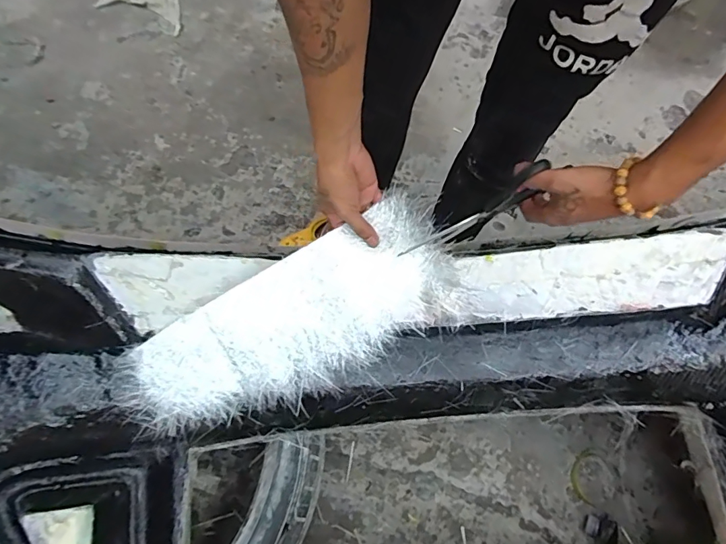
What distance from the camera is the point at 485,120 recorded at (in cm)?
63.7

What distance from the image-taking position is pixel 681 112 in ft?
4.044

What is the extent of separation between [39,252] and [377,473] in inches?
25.74

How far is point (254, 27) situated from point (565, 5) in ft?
3.787

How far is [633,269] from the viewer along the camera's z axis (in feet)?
2.193

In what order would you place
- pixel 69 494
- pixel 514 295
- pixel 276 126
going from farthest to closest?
pixel 276 126
pixel 514 295
pixel 69 494

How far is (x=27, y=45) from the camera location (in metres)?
1.297

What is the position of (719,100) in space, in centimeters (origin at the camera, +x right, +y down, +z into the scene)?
(28.2, -13.5, 35.9)

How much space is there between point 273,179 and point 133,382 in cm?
66.6

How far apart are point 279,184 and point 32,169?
0.588m

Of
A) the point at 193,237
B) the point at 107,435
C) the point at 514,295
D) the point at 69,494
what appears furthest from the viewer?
the point at 193,237

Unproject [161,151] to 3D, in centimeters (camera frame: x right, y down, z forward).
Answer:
(-51.2, -30.8, 115.7)

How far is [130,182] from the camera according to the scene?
1.105m

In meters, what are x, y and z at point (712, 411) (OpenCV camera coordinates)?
(0.476, 0.191, 0.620)

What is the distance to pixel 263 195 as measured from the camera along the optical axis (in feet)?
3.615

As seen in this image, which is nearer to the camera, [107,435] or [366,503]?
[107,435]

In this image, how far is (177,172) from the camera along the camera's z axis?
112.5 cm

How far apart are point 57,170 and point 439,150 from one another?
94.3cm

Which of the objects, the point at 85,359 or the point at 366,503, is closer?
the point at 85,359

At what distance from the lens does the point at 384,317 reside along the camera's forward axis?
1.899 ft

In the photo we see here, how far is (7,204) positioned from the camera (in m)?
1.063

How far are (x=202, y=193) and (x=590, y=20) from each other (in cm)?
88.9

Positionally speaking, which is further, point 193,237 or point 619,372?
point 193,237
